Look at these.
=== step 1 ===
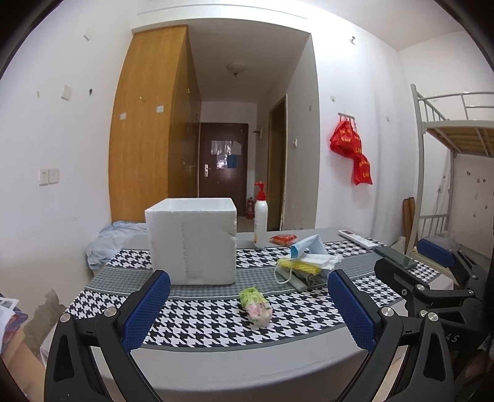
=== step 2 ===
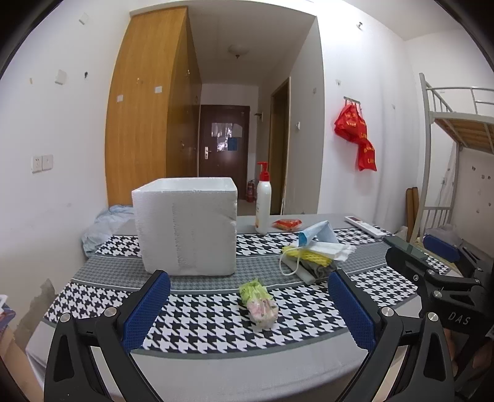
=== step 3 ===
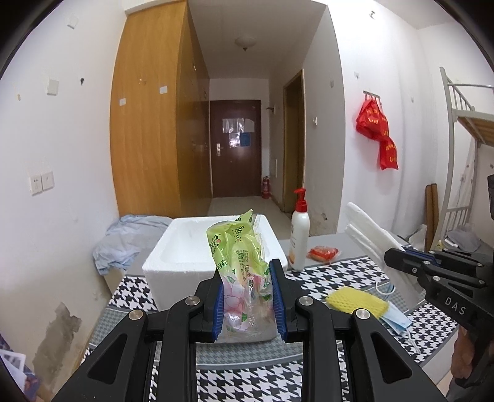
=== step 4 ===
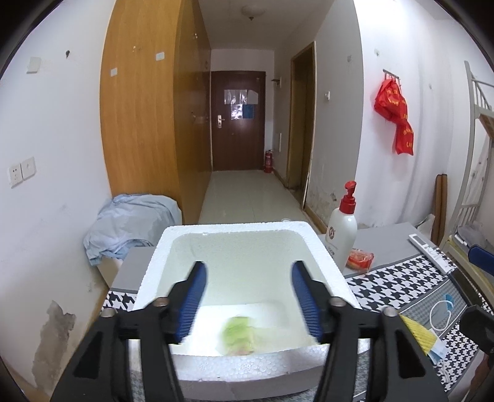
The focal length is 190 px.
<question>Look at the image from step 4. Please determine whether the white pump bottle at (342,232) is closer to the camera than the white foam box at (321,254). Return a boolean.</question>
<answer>False</answer>
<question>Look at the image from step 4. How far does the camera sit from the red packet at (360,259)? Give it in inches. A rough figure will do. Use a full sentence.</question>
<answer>Judging by eye, the red packet at (360,259) is 14 inches from the camera.</answer>
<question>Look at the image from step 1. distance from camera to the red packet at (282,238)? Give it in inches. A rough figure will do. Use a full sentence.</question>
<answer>The depth at the red packet at (282,238) is 24 inches.</answer>
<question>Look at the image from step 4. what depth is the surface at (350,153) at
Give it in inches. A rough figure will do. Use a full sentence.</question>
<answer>The camera's distance to the surface at (350,153) comes out to 50 inches.</answer>
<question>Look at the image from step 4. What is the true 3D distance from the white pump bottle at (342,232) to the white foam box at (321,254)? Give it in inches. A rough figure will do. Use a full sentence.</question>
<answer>The straight-line distance between the white pump bottle at (342,232) and the white foam box at (321,254) is 5 inches.</answer>
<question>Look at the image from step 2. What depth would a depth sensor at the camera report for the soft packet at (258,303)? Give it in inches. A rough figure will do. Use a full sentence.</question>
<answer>The range from the camera to the soft packet at (258,303) is 9 inches.</answer>
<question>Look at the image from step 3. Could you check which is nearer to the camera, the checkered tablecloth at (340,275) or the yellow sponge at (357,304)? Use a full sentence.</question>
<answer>From the camera's viewpoint, the closer of the checkered tablecloth at (340,275) and the yellow sponge at (357,304) is the yellow sponge.</answer>
